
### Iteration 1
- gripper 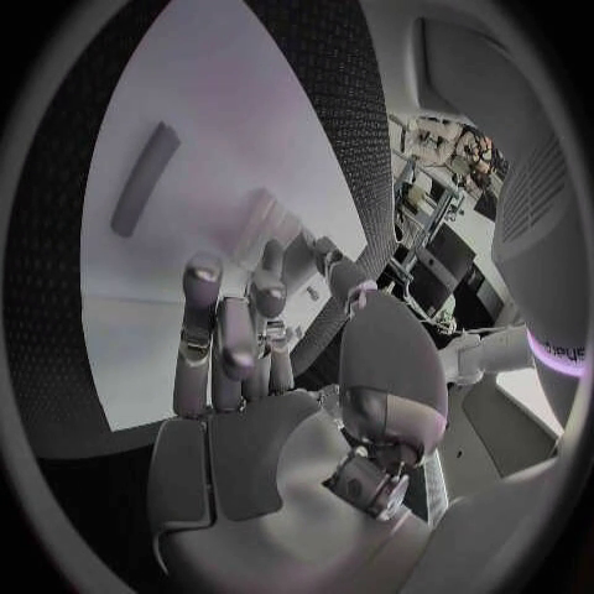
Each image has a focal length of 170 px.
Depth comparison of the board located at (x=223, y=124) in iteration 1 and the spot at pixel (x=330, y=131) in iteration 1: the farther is the spot at pixel (x=330, y=131) in iteration 1.

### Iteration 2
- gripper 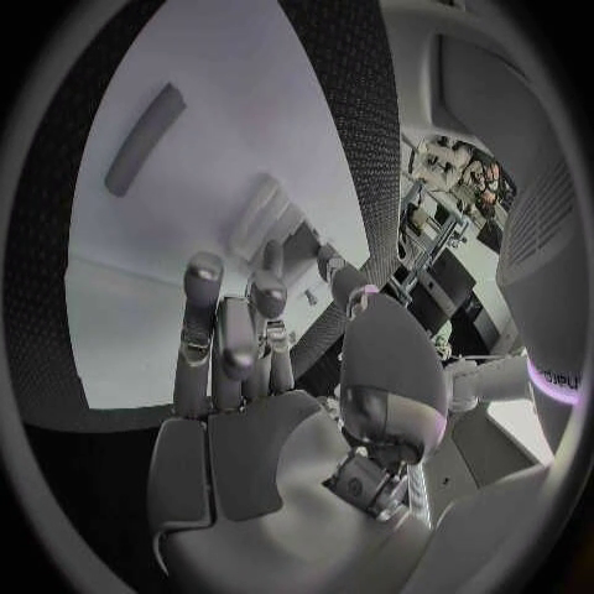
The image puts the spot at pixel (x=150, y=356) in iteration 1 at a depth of 12.7 centimeters.
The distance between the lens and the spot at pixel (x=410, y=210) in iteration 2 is 105.8 centimeters.
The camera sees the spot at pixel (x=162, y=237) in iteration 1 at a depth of 8.7 centimeters.
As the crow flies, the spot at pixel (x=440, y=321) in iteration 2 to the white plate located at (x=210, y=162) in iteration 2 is 140.8 centimeters.
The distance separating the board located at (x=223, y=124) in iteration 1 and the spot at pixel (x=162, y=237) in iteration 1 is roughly 6.9 centimeters.
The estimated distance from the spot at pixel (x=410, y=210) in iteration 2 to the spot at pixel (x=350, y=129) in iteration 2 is 134.8 centimeters.
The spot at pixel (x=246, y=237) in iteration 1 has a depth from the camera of 12.6 centimeters.
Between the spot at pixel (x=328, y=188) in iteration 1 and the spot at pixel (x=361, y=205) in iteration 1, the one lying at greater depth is the spot at pixel (x=361, y=205) in iteration 1.
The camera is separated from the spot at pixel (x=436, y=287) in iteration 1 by 94.9 centimeters.
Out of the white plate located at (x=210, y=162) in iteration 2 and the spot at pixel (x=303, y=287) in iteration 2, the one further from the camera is the spot at pixel (x=303, y=287) in iteration 2.
